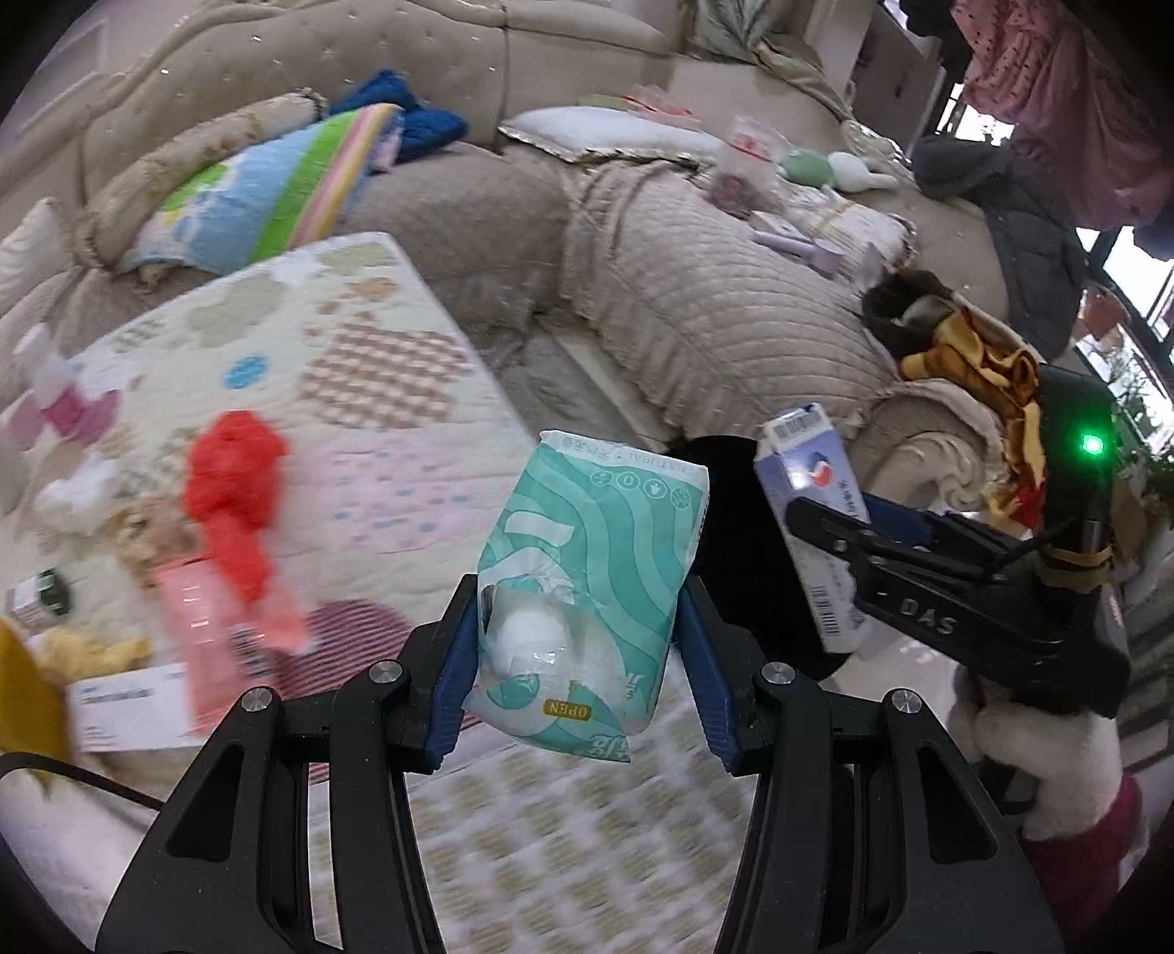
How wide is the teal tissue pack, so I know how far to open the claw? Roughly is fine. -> about 5 centimetres
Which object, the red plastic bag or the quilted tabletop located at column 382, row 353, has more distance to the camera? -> the quilted tabletop
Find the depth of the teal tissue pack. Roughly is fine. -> about 11 centimetres
